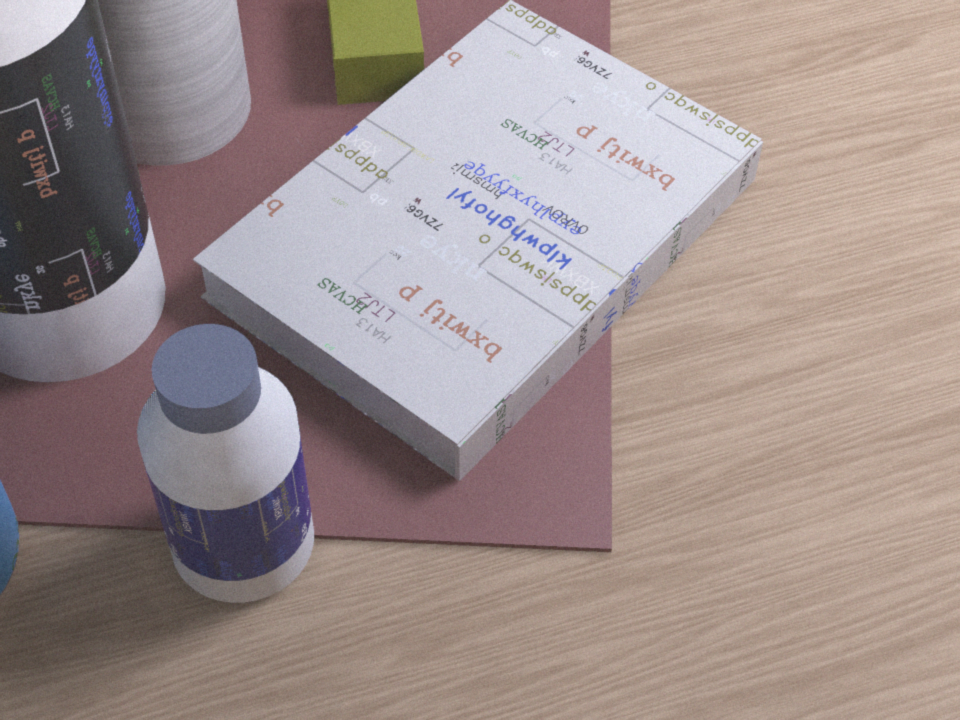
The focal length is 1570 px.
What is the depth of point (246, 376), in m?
0.45
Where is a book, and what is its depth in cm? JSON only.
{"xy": [479, 232], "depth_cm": 58.2}
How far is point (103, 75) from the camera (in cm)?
49.0
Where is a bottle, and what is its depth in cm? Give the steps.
Position in the image: (226, 466)
Endpoints: (147, 475), (301, 450)
Apparent size = sqrt((301 - 147)**2 + (475 - 450)**2) = 156 px
Real size ~ 4.6 cm
Depth = focal length * real size / apparent size = 1570 * 4.6 / 156 = 46.3 cm
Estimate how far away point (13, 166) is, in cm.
47.9
